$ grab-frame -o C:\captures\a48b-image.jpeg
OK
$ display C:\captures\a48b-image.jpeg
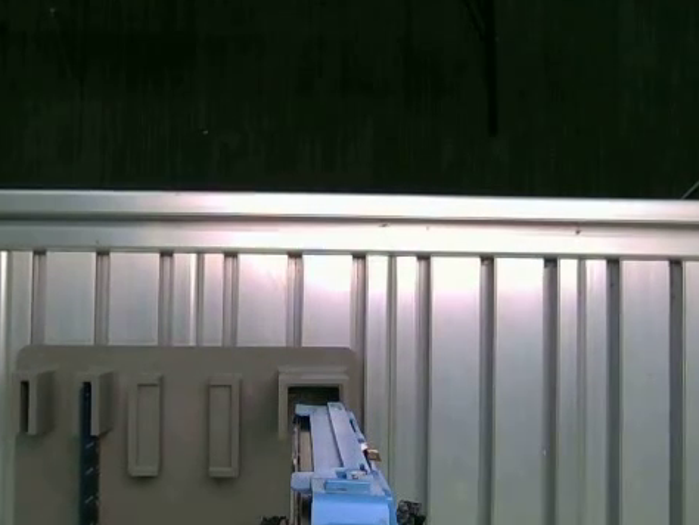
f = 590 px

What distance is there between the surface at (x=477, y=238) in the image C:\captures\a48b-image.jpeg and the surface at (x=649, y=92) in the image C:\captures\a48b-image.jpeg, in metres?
1.085 meters

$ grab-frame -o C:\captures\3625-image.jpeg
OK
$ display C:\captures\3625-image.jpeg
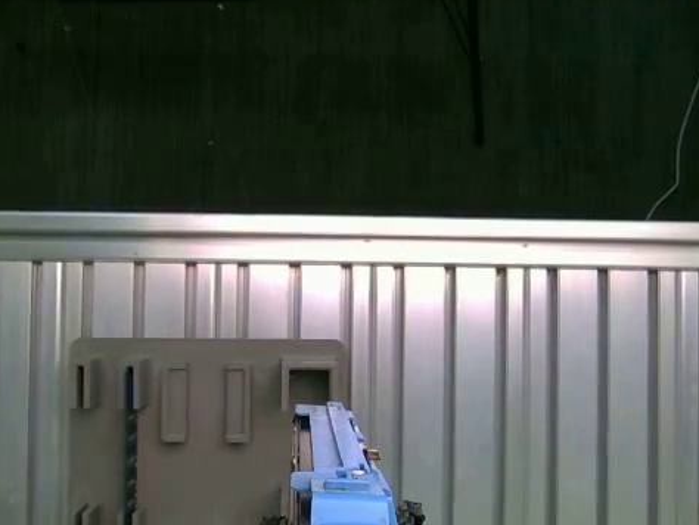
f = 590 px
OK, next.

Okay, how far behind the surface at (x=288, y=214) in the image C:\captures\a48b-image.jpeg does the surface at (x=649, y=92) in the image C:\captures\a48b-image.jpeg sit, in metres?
0.896 meters

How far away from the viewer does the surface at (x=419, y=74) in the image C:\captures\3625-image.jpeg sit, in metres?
1.305 meters

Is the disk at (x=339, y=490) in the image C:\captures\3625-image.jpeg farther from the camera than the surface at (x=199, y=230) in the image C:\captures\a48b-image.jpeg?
no

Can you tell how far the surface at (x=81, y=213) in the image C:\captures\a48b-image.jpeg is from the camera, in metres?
0.348 meters

